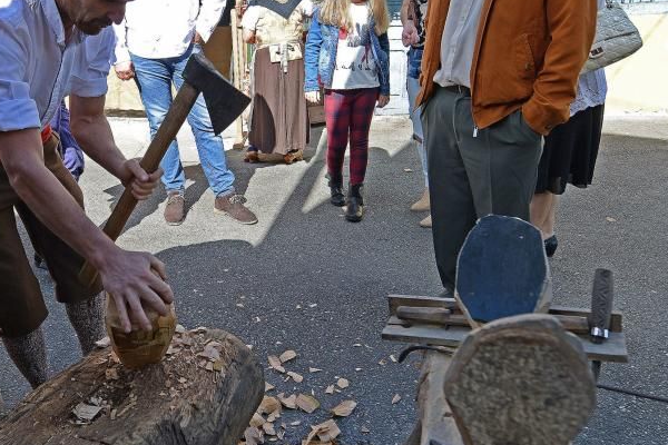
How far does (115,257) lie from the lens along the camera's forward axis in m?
1.61

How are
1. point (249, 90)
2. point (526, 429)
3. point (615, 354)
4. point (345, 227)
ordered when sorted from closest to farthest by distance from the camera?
point (526, 429)
point (615, 354)
point (345, 227)
point (249, 90)

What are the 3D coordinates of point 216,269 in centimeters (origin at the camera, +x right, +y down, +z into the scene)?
(-74, 29, 381)

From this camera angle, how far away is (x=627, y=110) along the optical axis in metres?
7.21

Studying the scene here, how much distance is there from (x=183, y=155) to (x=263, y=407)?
3863 millimetres

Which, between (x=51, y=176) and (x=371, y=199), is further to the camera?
(x=371, y=199)

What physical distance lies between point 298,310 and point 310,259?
1.95 ft

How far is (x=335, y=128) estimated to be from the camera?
169 inches

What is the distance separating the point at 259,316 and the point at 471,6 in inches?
75.7

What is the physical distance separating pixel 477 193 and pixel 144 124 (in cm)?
559

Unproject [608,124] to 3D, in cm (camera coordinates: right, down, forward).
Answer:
(299, -110, 696)

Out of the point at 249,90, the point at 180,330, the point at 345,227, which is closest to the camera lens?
the point at 180,330

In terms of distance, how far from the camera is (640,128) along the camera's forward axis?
6733 millimetres

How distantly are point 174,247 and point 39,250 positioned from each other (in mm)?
1780

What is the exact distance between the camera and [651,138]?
21.0 feet

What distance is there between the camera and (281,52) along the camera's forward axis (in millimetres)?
5279

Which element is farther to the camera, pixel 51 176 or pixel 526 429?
pixel 51 176

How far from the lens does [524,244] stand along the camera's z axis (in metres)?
1.77

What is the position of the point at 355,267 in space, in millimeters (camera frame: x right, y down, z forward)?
(125, 274, 3870)

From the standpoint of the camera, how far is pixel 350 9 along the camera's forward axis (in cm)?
402

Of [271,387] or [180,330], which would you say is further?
[271,387]

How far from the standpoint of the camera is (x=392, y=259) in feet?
13.0

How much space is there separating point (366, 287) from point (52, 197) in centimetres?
229
